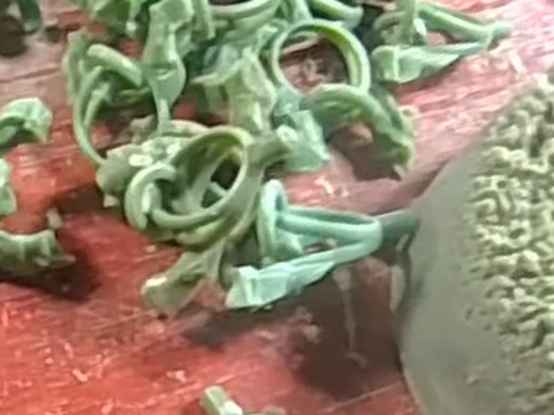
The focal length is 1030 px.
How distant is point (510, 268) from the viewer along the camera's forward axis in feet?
0.642

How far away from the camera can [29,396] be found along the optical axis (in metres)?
0.207

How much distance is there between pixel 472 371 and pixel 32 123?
0.103m

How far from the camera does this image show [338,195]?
24.5 cm

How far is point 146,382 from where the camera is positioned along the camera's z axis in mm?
213

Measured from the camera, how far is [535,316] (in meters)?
0.190

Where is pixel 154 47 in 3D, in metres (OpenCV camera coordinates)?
(-0.028, -0.036, 0.228)

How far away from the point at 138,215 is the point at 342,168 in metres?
0.060

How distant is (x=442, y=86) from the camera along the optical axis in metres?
0.266

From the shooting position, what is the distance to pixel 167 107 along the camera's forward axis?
0.228 metres

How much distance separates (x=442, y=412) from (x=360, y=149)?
0.221 ft

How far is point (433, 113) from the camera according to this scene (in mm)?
261

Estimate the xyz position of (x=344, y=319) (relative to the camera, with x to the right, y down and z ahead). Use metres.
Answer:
(0.014, 0.024, 0.229)

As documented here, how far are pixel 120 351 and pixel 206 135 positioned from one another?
0.049 m

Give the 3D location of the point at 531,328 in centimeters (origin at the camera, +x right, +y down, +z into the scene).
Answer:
(4.4, 2.1, 19.0)

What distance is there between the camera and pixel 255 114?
0.730ft
